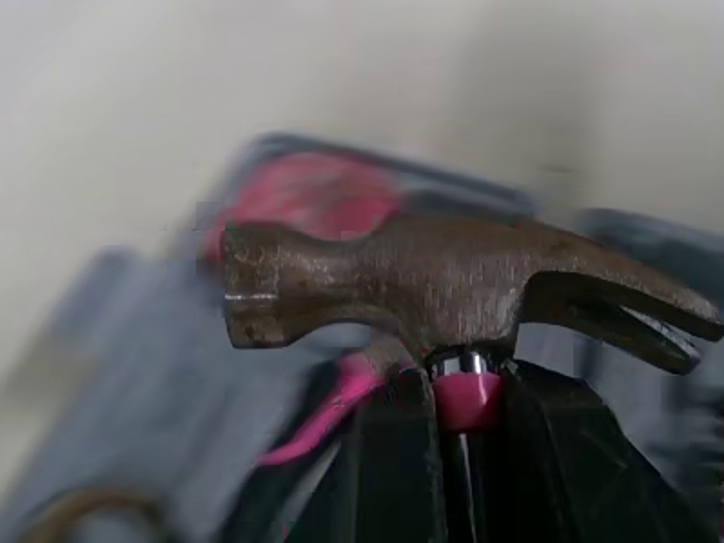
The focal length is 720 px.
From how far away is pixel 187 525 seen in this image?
0.195 metres

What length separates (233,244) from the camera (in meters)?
0.106

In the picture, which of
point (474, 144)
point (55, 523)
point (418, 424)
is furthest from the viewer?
point (474, 144)

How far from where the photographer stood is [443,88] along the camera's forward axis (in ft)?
1.098

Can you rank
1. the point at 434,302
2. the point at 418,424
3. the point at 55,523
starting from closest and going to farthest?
the point at 418,424 → the point at 434,302 → the point at 55,523

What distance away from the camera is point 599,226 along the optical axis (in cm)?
25.3

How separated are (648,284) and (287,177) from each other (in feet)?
0.606

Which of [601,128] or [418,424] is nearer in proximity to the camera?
[418,424]

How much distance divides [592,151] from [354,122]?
0.103 meters

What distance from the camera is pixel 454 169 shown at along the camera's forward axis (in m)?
0.300

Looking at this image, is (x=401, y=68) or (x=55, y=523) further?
(x=401, y=68)

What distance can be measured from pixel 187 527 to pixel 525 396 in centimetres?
13.9

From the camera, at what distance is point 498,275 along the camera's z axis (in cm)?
10.3

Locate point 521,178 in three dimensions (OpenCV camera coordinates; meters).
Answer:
(0.066, -0.038, 0.296)

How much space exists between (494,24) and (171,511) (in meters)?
0.281

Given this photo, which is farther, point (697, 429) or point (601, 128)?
point (601, 128)

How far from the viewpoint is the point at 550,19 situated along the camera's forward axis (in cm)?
36.9

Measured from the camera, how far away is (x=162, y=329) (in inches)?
9.24

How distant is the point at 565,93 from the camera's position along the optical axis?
331 millimetres

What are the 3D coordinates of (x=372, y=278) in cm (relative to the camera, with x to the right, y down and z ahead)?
(0.2, 0.1, 10.4)

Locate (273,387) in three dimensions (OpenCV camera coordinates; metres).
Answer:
(-0.027, 0.036, 0.224)

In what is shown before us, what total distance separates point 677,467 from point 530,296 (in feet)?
0.417
